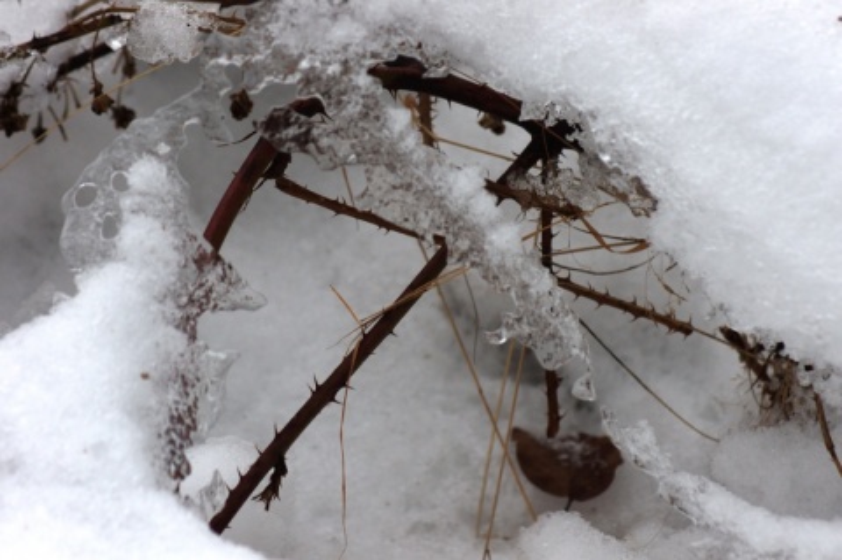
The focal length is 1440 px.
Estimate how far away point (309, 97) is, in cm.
45.0
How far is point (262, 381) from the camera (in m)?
0.558
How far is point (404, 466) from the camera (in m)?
0.547
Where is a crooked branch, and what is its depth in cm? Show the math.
Pixel: (321, 399)
Endpoints: (213, 529), (444, 248)
Size in the image = sqrt((444 - 213)^2 + (529 - 248)^2) = 364 px
Real size: about 11.5 cm
Distance from the camera = focal length * real size / size in the image = 1440 * 11.5 / 364 = 45.5 cm
